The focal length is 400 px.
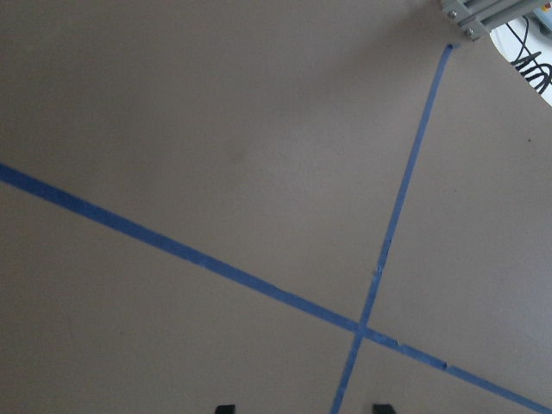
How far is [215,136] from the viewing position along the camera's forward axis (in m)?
0.32

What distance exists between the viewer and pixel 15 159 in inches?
9.69

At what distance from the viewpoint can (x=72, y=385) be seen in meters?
0.26

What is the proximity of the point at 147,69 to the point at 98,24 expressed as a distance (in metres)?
0.04

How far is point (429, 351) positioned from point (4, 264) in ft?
1.28

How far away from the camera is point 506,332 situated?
0.50 m

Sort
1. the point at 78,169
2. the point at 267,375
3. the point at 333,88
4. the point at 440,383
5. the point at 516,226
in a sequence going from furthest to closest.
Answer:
the point at 516,226
the point at 440,383
the point at 333,88
the point at 267,375
the point at 78,169

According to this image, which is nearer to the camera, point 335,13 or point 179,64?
point 179,64

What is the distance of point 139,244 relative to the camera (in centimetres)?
28.1

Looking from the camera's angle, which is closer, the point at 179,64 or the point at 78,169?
the point at 78,169

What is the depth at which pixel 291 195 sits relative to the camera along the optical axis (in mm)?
348

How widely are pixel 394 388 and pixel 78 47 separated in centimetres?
39.8

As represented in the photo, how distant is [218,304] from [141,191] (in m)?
0.10

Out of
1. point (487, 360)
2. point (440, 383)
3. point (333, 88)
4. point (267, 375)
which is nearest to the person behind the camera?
point (267, 375)

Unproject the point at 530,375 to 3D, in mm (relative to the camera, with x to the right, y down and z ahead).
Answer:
(332, 217, 521)

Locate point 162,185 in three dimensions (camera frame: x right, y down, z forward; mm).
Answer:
(-83, -17, 292)

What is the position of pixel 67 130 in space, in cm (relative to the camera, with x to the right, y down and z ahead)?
(-13.7, -5.2, 26.2)

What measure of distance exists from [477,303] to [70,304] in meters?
0.43

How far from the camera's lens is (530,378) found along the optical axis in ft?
1.70

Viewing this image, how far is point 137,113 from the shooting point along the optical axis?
0.938ft

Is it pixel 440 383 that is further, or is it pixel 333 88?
pixel 440 383

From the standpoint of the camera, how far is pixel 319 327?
1.164 feet

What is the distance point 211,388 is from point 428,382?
240 mm
